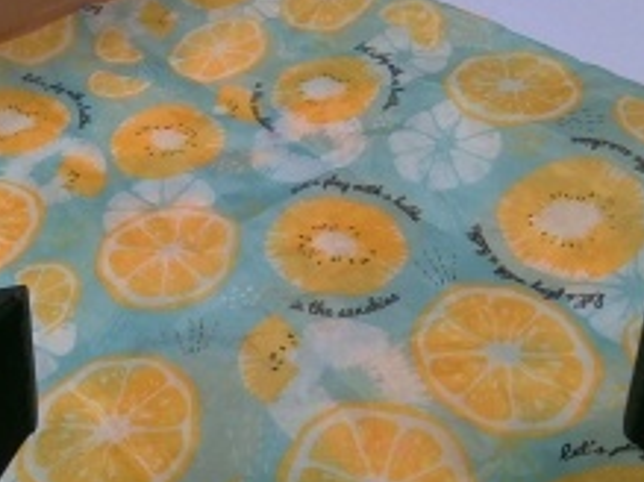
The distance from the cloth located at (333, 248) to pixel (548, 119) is 10.7 centimetres.
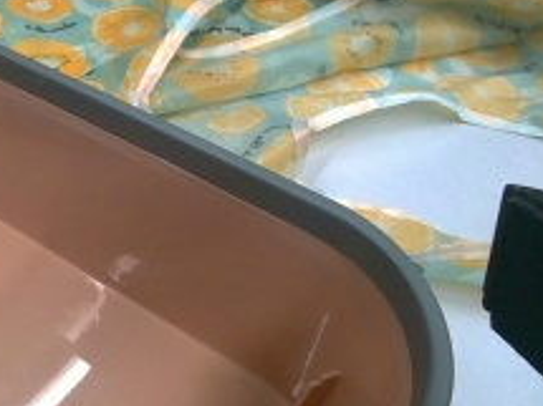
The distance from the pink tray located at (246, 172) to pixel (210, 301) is 6.0 centimetres.
